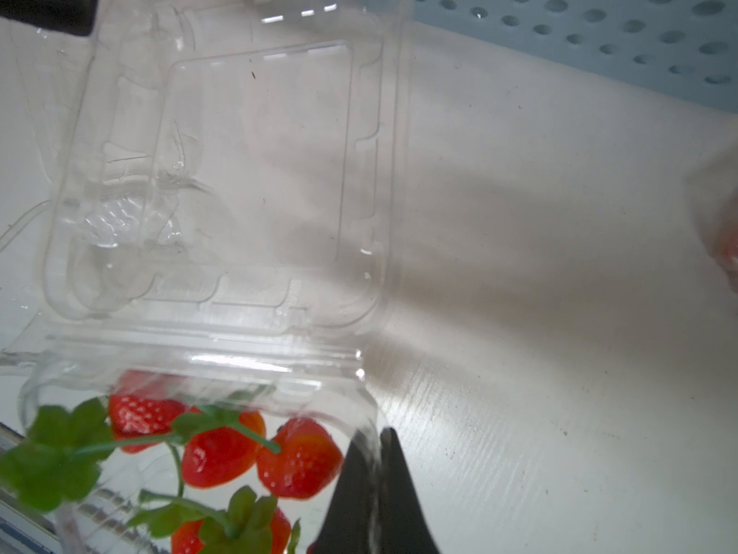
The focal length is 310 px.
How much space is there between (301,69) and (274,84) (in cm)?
1.8

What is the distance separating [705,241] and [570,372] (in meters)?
0.09

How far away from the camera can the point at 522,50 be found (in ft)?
0.54

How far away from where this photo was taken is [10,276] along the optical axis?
0.701ft

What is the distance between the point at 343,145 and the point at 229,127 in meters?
0.07

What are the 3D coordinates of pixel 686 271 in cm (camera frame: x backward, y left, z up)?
(-16.1, -16.2, 0.3)

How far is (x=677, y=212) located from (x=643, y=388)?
88 mm

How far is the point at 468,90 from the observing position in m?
0.17

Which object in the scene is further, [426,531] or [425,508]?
[425,508]

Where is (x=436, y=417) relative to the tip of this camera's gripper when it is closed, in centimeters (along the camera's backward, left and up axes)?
(-8.9, -4.1, -2.7)

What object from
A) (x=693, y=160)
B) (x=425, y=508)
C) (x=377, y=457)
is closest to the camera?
(x=377, y=457)

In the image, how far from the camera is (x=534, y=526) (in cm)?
18.2

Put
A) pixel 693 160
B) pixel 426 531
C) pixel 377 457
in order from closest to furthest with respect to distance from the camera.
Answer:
pixel 426 531
pixel 377 457
pixel 693 160

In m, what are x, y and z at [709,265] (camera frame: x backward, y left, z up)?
(-0.159, -0.171, 0.006)

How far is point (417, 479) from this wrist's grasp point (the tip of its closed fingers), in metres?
0.12

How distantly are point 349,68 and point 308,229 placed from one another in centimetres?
8.9

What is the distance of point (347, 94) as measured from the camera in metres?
0.18

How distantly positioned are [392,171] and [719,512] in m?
0.24

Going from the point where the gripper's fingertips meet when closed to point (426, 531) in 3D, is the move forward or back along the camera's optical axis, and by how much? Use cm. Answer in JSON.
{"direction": "back", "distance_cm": 3.4}

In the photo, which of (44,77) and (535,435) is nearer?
(535,435)

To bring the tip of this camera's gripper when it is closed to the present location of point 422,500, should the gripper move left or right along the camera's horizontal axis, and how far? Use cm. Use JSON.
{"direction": "right", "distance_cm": 3.3}

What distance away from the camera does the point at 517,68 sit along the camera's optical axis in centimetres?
16.6

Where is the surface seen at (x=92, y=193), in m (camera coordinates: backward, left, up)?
(-0.202, 0.185, 0.052)

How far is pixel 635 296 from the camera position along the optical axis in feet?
0.55

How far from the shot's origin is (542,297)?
17.3cm

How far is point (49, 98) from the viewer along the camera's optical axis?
0.667 feet

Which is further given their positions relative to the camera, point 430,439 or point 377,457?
point 430,439
